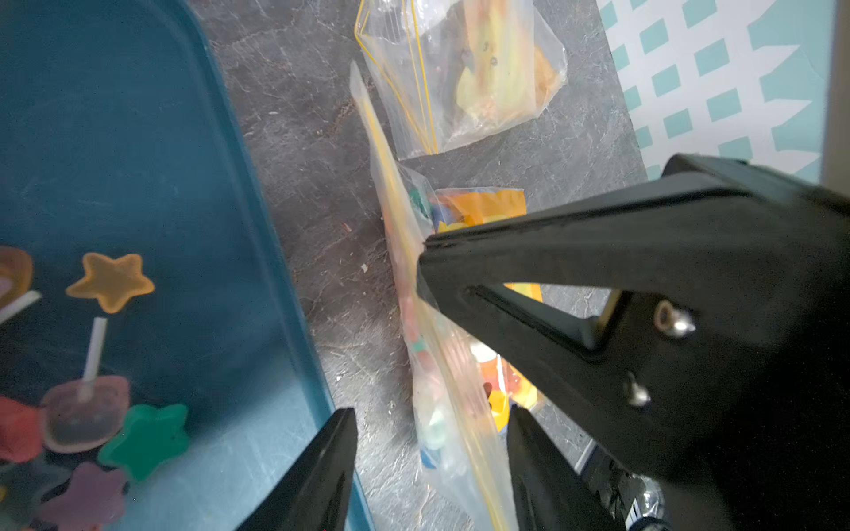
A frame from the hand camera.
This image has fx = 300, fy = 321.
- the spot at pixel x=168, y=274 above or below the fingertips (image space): above
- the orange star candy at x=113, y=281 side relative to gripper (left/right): left
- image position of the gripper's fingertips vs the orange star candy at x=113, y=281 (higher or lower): lower
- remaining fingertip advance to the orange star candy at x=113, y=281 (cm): 3
